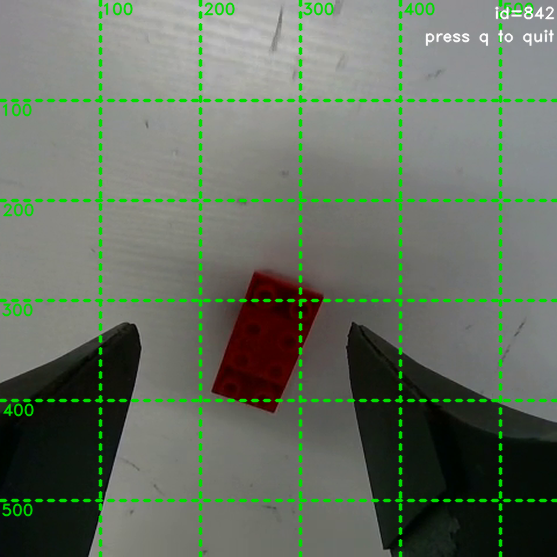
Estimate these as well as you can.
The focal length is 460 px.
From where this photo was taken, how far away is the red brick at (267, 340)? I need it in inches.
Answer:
7.8
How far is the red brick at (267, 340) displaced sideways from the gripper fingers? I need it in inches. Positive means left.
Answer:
-0.3
